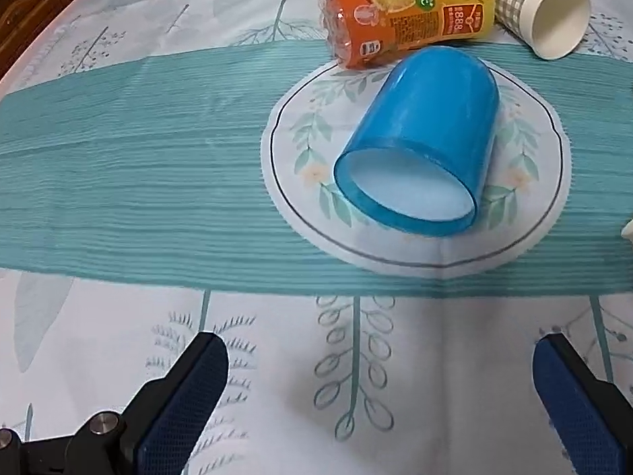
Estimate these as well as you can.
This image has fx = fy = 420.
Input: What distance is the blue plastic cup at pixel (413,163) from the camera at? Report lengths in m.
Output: 0.182 m.
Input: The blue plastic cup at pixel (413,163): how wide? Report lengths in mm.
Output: 67 mm.
